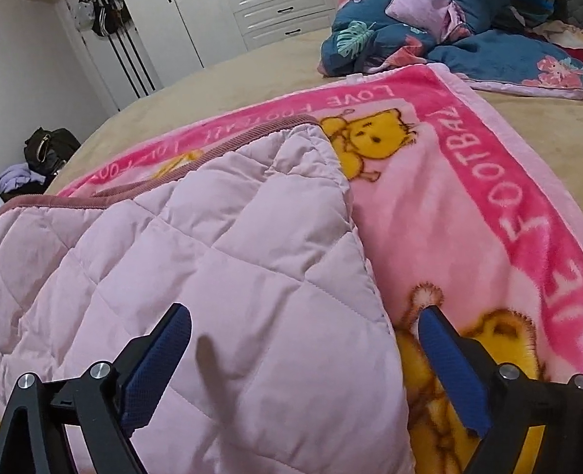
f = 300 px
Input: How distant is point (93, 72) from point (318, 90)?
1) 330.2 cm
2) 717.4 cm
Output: 1
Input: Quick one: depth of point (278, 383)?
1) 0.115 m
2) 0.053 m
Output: 1
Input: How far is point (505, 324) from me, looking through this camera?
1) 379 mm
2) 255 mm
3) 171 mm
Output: 3
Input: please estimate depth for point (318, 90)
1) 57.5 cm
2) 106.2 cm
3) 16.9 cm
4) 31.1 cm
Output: 1
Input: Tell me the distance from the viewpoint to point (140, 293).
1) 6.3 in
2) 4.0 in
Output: 1
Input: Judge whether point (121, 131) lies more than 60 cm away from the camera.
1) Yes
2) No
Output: 1
